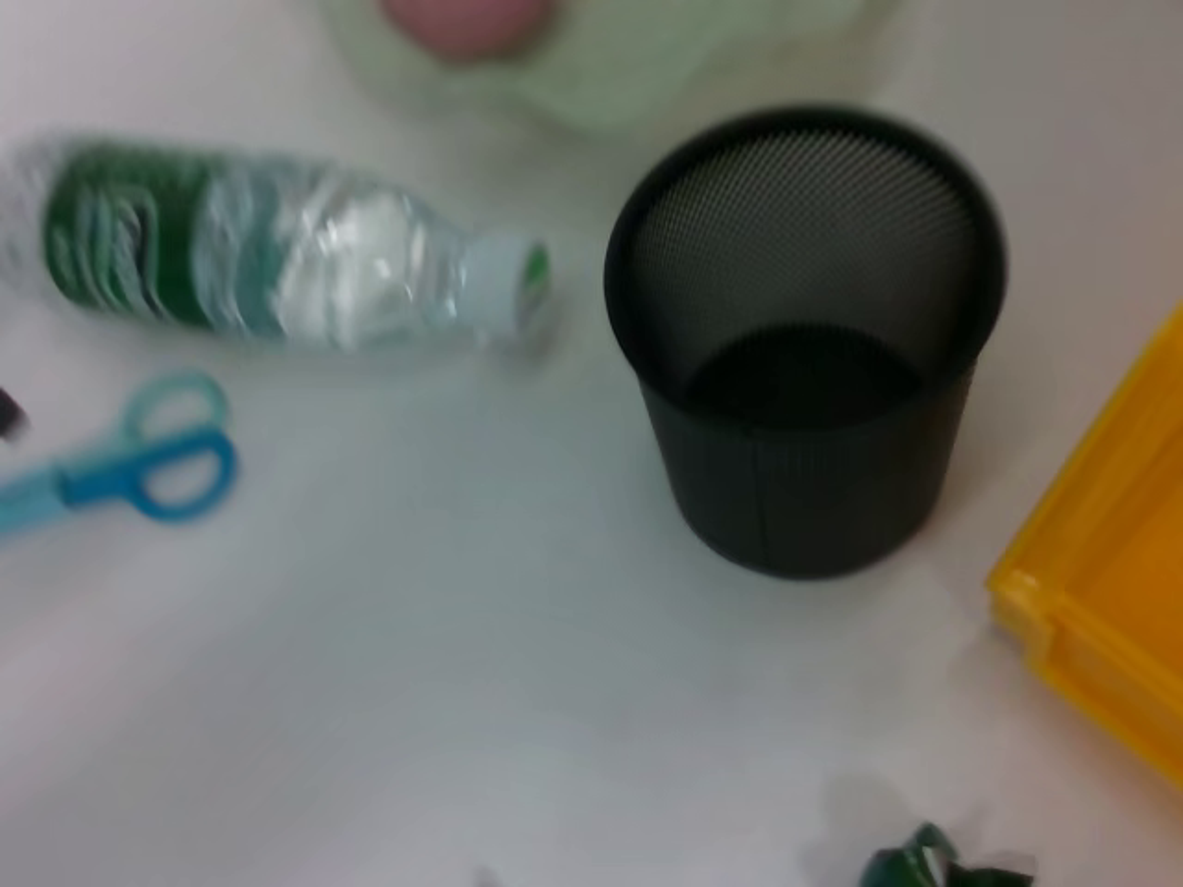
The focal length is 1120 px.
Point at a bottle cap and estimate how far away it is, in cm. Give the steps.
Location: (503, 296)
Edge pixels: (497, 336), (512, 234)
Size in pixels = √((512 - 497)² + (336 - 234)²) = 103 px
Physical size ≈ 3.0 cm
Distance from the camera = focal length · physical size / size in pixels = 1120 · 3.0 / 103 = 32.6 cm
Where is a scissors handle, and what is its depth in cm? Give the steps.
Location: (124, 479)
Edge pixels: (73, 507), (237, 463)
Size in pixels = √((237 - 73)² + (507 - 463)²) = 170 px
Physical size ≈ 5.4 cm
Distance from the camera = focal length · physical size / size in pixels = 1120 · 5.4 / 170 = 35.6 cm
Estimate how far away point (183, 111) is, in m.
0.425
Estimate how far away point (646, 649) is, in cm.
31.1
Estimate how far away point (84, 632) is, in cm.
34.2
